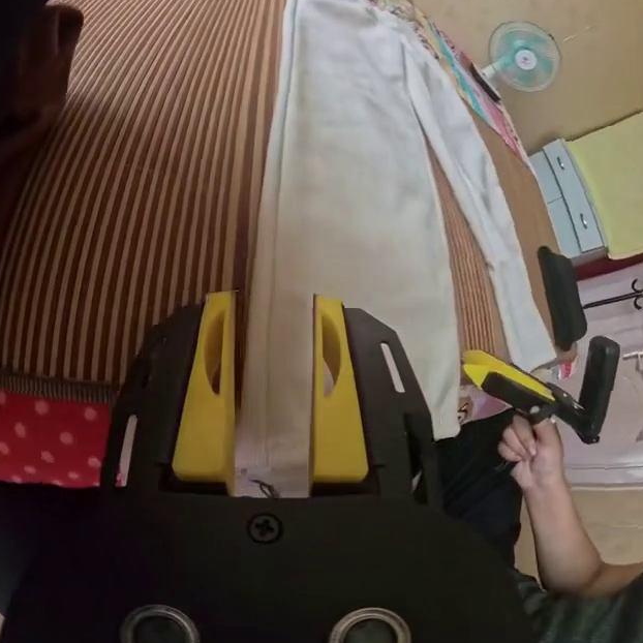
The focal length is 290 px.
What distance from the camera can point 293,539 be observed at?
4.7cm

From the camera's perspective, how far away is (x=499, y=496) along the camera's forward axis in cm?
47.6

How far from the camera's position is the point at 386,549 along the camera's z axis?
4.7cm

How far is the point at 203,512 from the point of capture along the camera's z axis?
0.05 metres

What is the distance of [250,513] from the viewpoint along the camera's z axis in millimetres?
50
